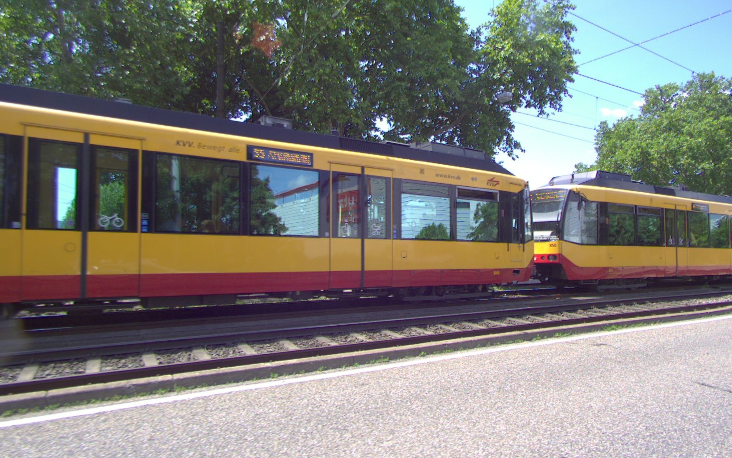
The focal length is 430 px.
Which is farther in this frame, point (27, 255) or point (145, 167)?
point (145, 167)

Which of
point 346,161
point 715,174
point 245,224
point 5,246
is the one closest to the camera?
point 5,246

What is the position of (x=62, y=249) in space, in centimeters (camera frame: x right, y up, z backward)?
(-465, -30, -664)

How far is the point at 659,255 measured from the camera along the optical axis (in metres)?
15.6

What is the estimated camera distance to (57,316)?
670 cm

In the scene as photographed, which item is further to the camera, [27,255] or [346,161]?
[346,161]

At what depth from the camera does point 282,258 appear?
839cm

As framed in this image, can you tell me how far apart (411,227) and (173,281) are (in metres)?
5.20

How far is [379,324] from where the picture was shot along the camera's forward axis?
26.9ft

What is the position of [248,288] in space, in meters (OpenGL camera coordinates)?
(-2.19, -1.06, -8.04)

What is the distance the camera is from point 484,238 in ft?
36.5

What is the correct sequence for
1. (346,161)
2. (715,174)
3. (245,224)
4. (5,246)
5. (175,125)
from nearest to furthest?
(5,246)
(175,125)
(245,224)
(346,161)
(715,174)

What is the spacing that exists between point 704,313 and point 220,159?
10.7 meters

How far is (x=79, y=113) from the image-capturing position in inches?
270

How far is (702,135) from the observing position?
37.4 m

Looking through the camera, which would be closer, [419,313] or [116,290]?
[116,290]

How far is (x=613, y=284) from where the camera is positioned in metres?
14.9

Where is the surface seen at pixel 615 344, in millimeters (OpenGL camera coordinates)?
(3703, -1649, -6392)

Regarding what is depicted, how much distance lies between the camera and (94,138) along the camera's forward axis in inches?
273

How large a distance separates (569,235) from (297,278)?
974 cm

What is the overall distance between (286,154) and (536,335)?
5507 millimetres

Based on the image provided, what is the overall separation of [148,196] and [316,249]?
3995 millimetres

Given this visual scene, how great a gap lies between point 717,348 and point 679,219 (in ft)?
41.2
